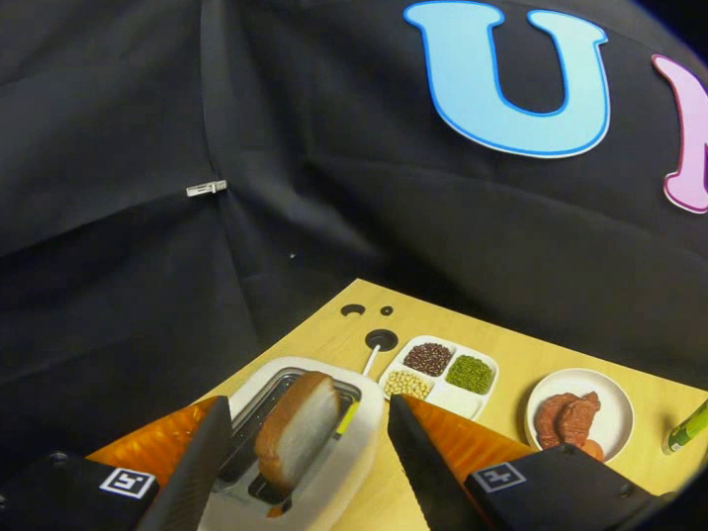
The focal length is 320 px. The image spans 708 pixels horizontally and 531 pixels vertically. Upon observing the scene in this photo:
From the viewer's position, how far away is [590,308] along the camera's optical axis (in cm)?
48.0

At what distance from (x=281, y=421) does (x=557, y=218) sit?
51.9cm

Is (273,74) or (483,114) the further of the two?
(273,74)

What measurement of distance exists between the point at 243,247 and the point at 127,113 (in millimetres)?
494

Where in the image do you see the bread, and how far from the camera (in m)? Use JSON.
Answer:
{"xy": [296, 430], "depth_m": 0.176}

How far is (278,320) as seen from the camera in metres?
0.90

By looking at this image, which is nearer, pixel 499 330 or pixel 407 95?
pixel 407 95

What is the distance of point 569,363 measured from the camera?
0.46 metres

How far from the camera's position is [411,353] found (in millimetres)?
491

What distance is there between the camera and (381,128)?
0.56 meters

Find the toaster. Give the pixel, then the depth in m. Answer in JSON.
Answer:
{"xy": [304, 502], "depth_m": 0.155}

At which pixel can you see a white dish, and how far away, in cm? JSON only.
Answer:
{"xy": [447, 399], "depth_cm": 40.0}

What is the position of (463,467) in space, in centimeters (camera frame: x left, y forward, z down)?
(-3.7, 7.9, 7.1)

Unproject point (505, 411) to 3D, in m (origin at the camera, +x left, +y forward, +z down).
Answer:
(-0.226, 0.386, 0.235)

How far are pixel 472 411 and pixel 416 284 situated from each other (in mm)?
360

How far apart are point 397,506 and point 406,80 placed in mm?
716

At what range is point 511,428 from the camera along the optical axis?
0.36m

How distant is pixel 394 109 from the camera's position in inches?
20.71

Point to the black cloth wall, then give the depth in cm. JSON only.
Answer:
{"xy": [117, 205], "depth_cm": 52.2}

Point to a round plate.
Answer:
(615, 407)

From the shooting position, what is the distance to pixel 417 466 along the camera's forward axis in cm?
9.8
